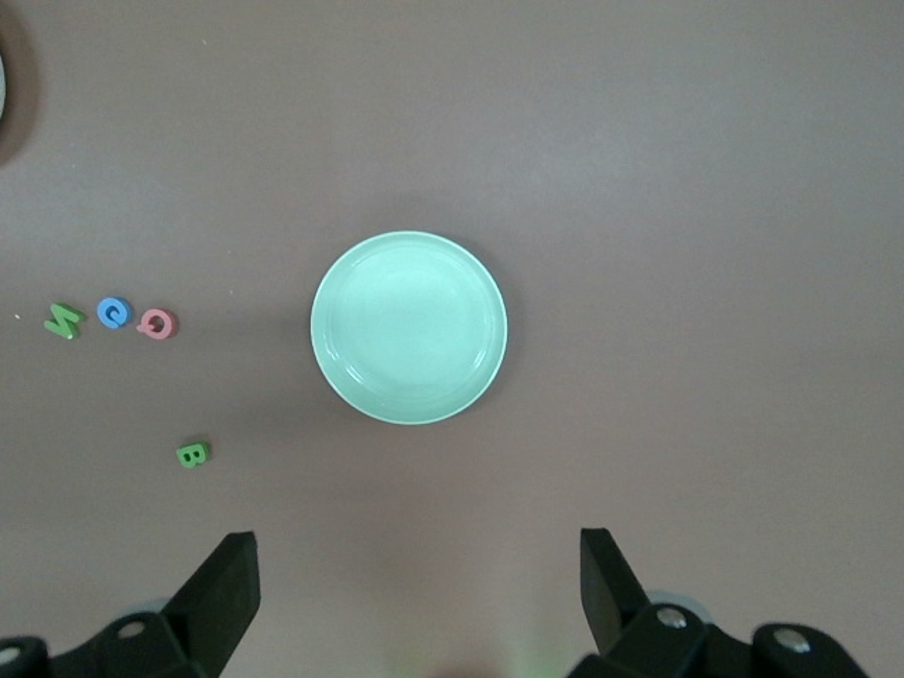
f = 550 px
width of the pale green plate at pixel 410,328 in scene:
19.7 cm
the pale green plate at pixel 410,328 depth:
57.3 cm
